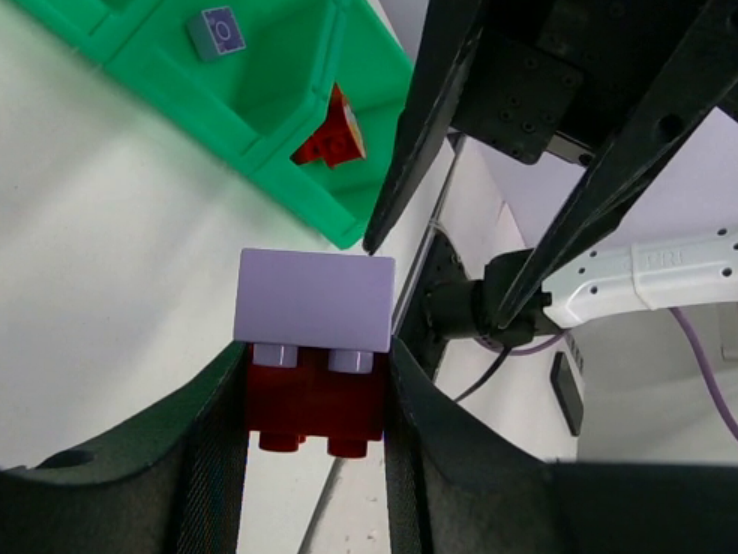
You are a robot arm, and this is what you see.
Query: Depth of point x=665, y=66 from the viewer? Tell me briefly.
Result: The camera is 0.166 metres from point x=665, y=66.
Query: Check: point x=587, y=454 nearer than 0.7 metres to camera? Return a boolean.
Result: False
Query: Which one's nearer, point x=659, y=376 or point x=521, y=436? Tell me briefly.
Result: Pretty sure it's point x=521, y=436.
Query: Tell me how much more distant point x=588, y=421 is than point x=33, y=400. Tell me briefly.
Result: The gap is 1.022 metres.
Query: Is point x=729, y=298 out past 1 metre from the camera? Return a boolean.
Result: False
